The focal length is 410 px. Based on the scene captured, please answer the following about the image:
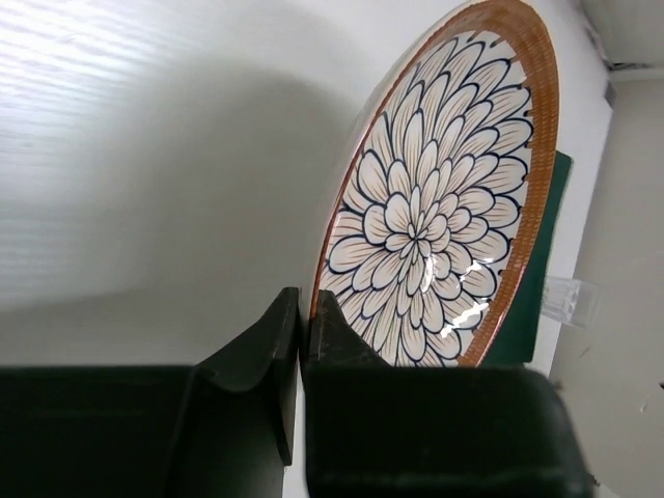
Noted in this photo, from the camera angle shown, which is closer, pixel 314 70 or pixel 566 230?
pixel 314 70

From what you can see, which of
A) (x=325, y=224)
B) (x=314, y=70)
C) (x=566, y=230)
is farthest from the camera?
(x=566, y=230)

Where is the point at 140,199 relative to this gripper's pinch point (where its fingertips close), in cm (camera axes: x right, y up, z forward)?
(-7.9, 4.1, 3.6)

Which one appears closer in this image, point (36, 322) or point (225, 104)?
point (36, 322)

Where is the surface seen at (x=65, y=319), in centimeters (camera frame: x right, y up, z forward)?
(-11.3, -2.9, 17.6)

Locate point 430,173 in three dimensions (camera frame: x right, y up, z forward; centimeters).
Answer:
(5.2, 3.9, 19.9)

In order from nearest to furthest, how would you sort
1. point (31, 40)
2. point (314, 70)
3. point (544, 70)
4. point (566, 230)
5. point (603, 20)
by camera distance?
point (31, 40)
point (544, 70)
point (314, 70)
point (603, 20)
point (566, 230)

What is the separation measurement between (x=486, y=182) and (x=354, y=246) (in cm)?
11.1

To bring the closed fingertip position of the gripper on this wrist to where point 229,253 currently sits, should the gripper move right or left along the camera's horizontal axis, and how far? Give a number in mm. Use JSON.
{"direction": "left", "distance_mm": 48}

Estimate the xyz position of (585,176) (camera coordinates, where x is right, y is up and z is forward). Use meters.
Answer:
(0.515, 0.150, 0.794)

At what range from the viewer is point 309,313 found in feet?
0.374

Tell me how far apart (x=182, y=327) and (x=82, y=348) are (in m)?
0.049

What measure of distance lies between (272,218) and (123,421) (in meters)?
0.218

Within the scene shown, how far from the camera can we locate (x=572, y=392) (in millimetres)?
979

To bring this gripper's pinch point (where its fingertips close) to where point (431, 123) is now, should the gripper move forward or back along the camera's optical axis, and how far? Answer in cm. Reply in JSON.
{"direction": "forward", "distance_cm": 3.4}

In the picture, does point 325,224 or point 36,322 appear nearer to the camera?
point 325,224

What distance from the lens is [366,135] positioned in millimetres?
113

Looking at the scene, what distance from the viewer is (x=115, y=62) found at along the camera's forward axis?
163 mm

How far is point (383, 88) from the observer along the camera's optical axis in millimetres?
117

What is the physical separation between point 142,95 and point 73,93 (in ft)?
0.087

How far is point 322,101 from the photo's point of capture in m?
0.247

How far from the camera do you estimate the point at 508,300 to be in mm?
262

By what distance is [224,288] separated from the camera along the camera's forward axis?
0.765 ft

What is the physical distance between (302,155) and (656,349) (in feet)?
3.242

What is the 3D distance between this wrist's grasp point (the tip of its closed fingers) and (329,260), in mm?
21

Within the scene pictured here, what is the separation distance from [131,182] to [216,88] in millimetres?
61

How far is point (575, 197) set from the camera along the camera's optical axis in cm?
76.8
